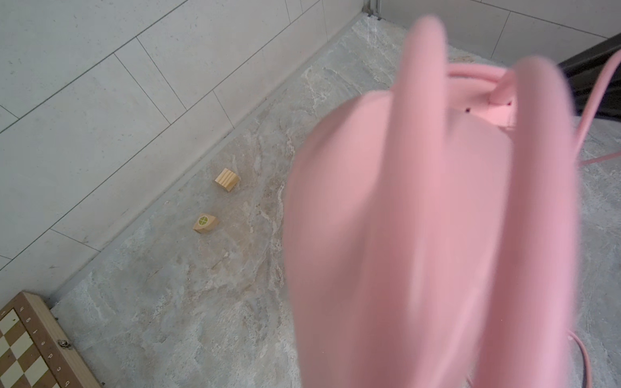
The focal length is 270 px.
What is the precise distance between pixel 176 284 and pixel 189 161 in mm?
236

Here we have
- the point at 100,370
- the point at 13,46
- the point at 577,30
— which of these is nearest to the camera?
the point at 13,46

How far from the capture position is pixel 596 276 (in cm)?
32.3

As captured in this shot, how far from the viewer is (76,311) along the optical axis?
1.424 ft

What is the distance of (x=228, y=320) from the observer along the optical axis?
0.382m

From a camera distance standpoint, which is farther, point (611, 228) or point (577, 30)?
point (577, 30)

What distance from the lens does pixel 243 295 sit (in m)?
0.397

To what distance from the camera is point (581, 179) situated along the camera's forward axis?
15.40 inches

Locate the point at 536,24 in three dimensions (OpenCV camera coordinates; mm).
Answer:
(430, -298, 521)

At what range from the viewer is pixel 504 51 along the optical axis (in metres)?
0.586

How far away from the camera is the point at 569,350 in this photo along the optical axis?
288 mm

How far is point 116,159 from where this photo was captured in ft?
1.523

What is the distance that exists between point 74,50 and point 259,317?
399 millimetres

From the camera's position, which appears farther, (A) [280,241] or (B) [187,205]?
(B) [187,205]

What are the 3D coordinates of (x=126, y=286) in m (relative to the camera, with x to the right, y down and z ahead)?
(-0.295, 0.141, 0.440)

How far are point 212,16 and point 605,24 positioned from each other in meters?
0.652

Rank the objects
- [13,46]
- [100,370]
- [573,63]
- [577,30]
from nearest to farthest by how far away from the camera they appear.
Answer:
1. [573,63]
2. [13,46]
3. [100,370]
4. [577,30]

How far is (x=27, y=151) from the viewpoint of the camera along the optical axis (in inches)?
14.97

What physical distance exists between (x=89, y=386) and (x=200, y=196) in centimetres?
29.5

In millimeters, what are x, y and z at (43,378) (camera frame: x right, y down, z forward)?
(-358, 232, 358)

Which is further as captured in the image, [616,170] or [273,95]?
[273,95]

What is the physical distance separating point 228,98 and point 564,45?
2.120 feet

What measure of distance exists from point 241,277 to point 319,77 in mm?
424
